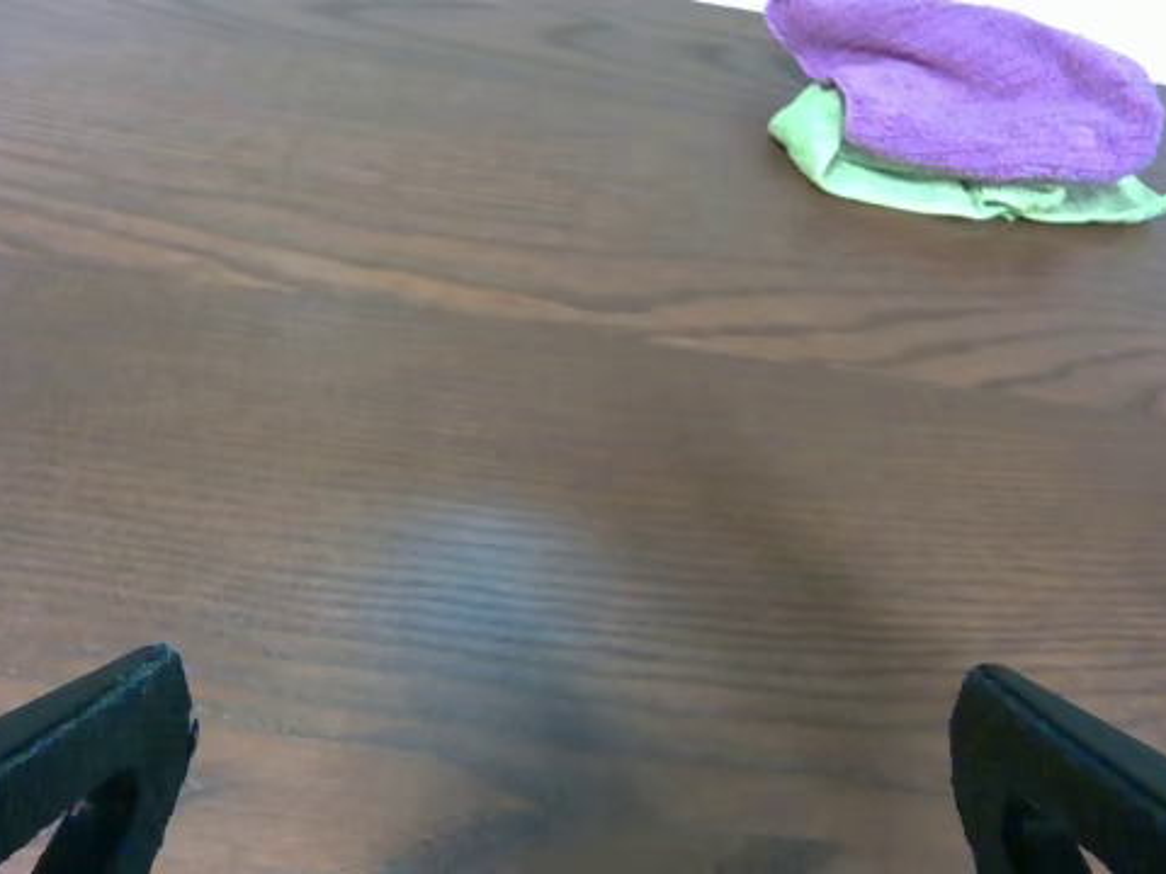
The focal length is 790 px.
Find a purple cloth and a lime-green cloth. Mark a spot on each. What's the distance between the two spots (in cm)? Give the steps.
Purple cloth: pixel (992, 98), depth ~ 41.6 cm
Lime-green cloth: pixel (851, 173), depth ~ 40.7 cm
Offset across the image ~ 9.0 cm
Depth offset = 41.6 - 40.7 = 0.9 cm
Distance = sqrt(offset across the image**2 + depth offset**2) = sqrt(9.0**2 + 0.9**2) = 9.0 cm
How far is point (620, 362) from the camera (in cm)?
30.7
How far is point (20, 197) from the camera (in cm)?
31.8
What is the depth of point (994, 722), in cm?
8.6
